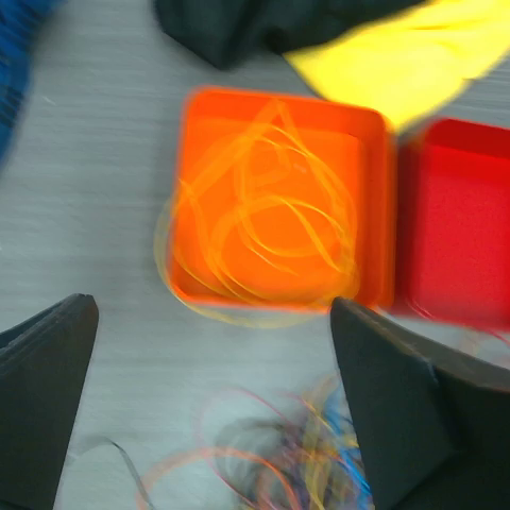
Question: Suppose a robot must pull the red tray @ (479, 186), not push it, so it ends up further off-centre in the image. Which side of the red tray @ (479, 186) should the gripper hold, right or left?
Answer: Right.

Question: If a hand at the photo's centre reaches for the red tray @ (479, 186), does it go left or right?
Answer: Right.

